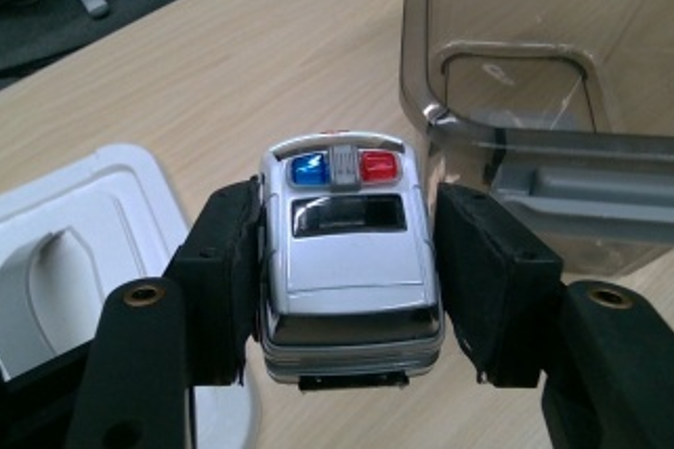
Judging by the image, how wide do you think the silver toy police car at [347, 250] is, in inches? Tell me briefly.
To grasp the silver toy police car at [347, 250], the gripper must open about 1.3 inches.
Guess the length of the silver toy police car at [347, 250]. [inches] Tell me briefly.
Along its longest axis, the silver toy police car at [347, 250] measures 2.1 inches.
